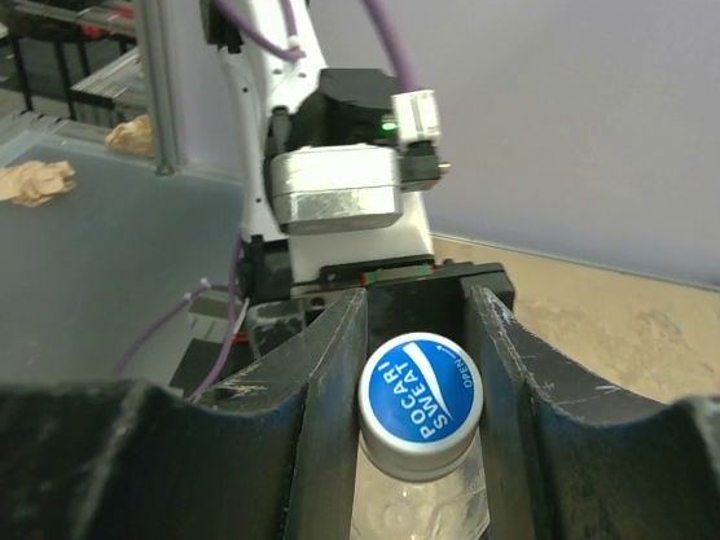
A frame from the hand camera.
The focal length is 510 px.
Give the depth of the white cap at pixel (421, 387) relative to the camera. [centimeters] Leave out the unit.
11.6

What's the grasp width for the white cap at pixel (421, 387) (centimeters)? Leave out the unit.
2.7

